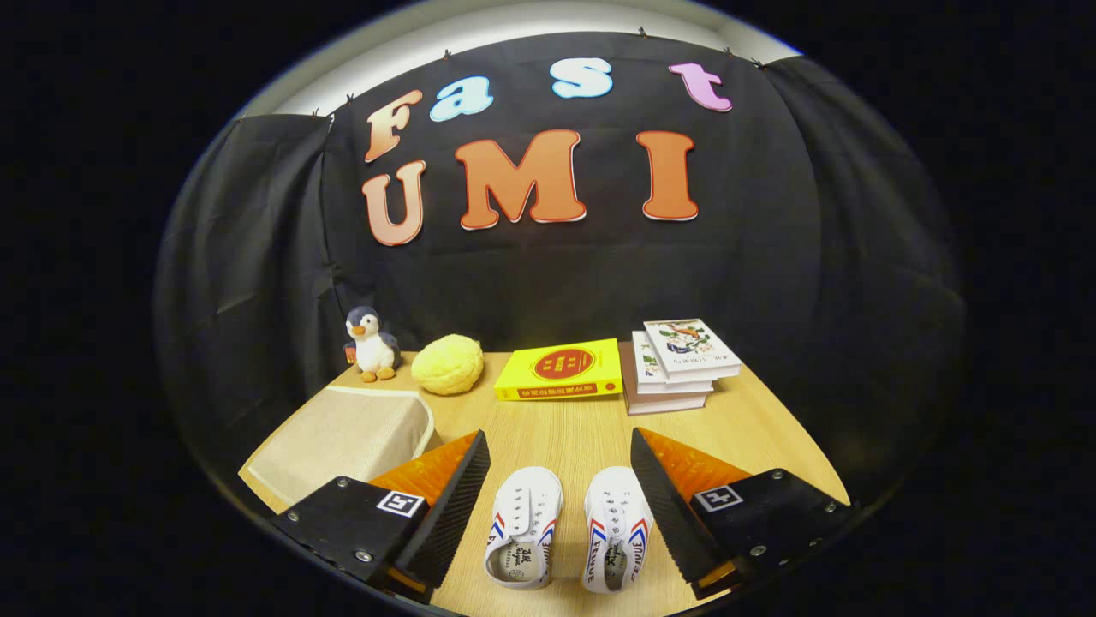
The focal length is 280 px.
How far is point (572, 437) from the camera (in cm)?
45.1
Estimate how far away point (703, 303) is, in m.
0.775
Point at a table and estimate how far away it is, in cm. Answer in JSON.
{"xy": [565, 437], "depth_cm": 45.2}
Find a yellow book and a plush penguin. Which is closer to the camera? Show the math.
Yellow book: pixel (561, 370), depth ≈ 58.3 cm
Plush penguin: pixel (372, 345), depth ≈ 64.2 cm
Comparison: 58.3 < 64.2
Closer to the camera: yellow book
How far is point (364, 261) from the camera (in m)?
0.863
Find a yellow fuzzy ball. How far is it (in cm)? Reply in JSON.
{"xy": [447, 364], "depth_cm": 56.5}
